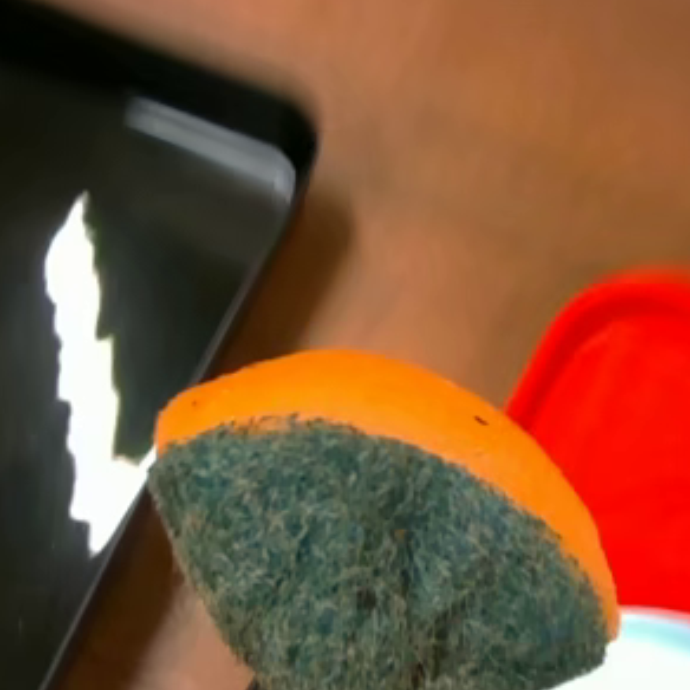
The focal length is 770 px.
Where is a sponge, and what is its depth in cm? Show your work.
Pixel: (381, 525)
Edges: (226, 638), (548, 459)
Size in the image = sqrt((548 - 226)^2 + (638 - 459)^2) = 368 px
Physical size ≈ 3.7 cm
Depth = focal length * physical size / size in the image = 770 * 3.7 / 368 = 7.7 cm
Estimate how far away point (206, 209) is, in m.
0.286
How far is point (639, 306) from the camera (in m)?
0.278
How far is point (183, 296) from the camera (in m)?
0.276
